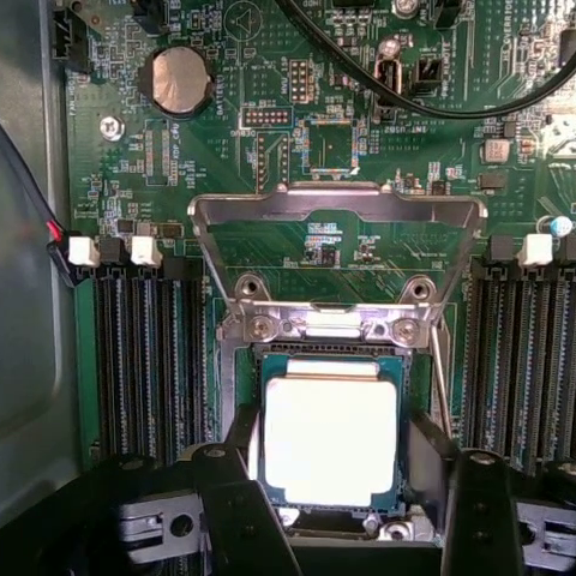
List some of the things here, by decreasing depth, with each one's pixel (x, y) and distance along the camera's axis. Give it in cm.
1. black memory slot: [168, 397], 16.6 cm
2. black memory slot: [101, 291], 16.1 cm
3. silver screw: [112, 129], 15.8 cm
4. silver screw: [261, 328], 15.6 cm
5. black memory slot: [491, 307], 15.2 cm
6. silver screw: [405, 331], 15.2 cm
7. black memory slot: [477, 297], 15.1 cm
8. black memory slot: [540, 330], 15.1 cm
9. black memory slot: [525, 305], 15.0 cm
10. black memory slot: [557, 306], 14.9 cm
11. silver screw: [389, 48], 13.6 cm
12. silver screw: [485, 460], 10.6 cm

